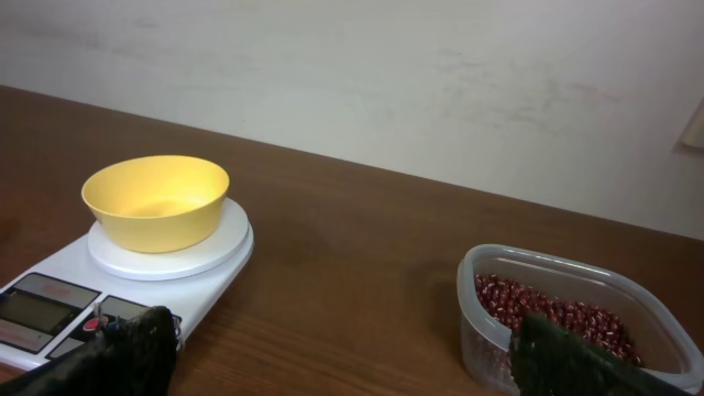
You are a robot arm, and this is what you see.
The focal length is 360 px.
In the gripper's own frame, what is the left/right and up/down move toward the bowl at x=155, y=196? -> Left by 203 mm; down by 81 mm.
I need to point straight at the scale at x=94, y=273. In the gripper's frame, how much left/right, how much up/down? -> Left by 217 mm; down by 112 mm.
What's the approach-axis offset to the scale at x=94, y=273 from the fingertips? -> ~172 mm.
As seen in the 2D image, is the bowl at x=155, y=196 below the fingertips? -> No.
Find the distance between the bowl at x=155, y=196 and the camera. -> ~369 mm.
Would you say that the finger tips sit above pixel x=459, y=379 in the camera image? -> Yes.
